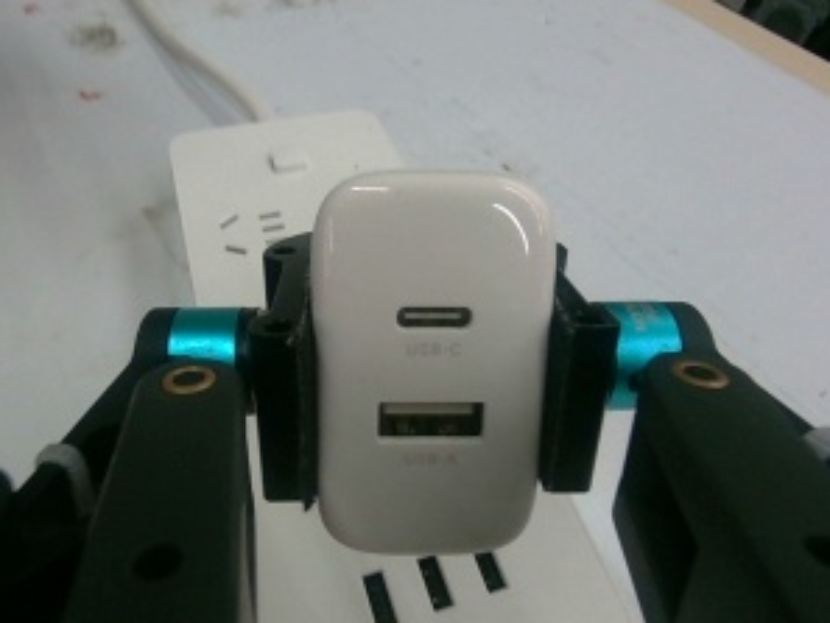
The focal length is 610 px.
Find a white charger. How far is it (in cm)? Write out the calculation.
Position in the image: (431, 358)
Edges: (433, 171), (433, 554)
Span in pixels = 554 - 171 = 383 px
True span ≈ 6.0 cm
Distance from the camera = focal length · true span / span in pixels = 610 · 6.0 / 383 = 9.6 cm
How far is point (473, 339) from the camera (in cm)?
9.0
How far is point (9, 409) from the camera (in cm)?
19.8
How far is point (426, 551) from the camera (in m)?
0.097
